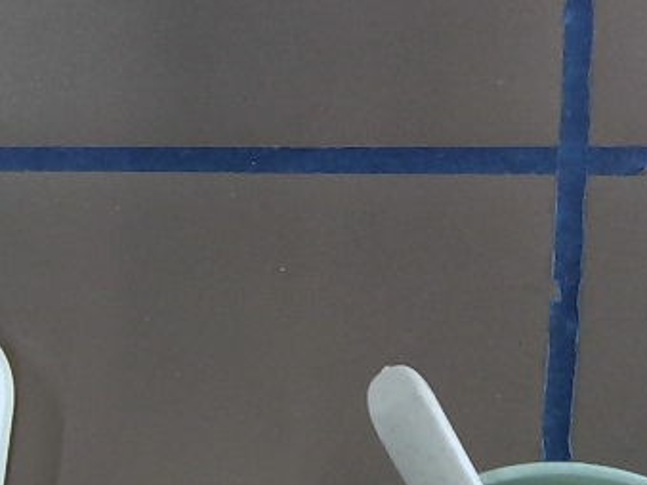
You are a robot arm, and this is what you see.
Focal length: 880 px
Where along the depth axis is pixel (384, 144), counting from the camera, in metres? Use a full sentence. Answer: The estimated depth of pixel (384, 144) from the camera is 0.313 metres.
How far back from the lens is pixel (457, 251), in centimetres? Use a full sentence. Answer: From the viewpoint of this photo, pixel (457, 251) is 29.5 centimetres away.
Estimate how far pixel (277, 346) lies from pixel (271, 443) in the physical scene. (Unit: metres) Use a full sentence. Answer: In the real scene, pixel (271, 443) and pixel (277, 346) are separated by 0.034 metres, point to point.
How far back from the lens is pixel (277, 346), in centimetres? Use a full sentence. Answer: The camera sees pixel (277, 346) at a depth of 30.8 centimetres.
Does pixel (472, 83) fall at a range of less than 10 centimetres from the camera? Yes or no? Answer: No.
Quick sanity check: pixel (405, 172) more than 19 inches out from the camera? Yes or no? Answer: No.
